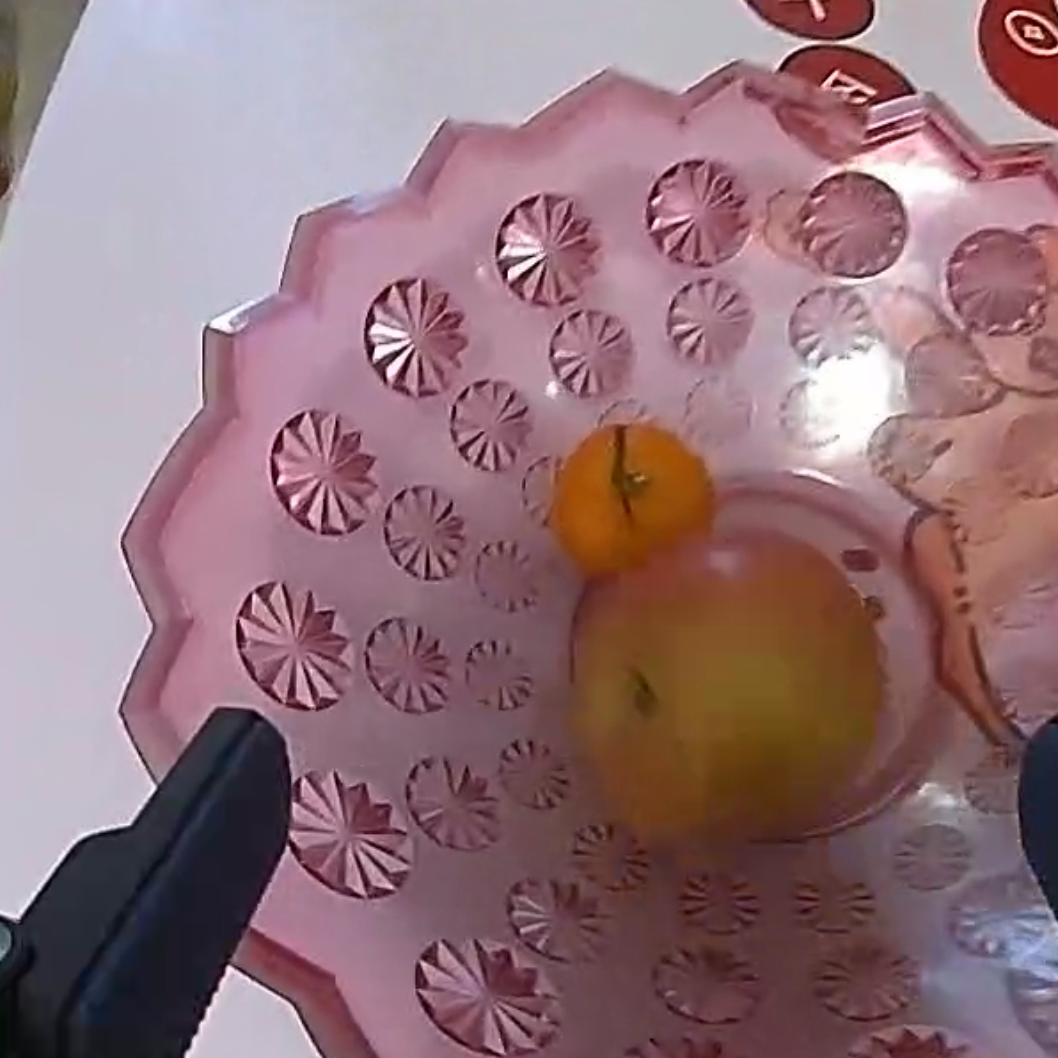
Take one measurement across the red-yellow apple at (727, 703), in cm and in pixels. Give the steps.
True size: about 6.5 cm
Endpoints: (723, 531), (731, 838)
Apparent size = sqrt((731 - 723)^2 + (838 - 531)^2) = 307 px
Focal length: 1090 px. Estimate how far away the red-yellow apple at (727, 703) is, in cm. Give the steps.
Depth = focal length * true size / apparent size = 1090 * 6.5 / 307 = 23.1 cm
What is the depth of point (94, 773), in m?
0.244
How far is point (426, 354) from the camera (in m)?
0.267
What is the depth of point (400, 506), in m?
0.256
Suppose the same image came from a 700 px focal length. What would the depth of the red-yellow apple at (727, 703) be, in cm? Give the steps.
Depth = focal length * true size / apparent size = 700 * 6.5 / 307 = 14.8 cm
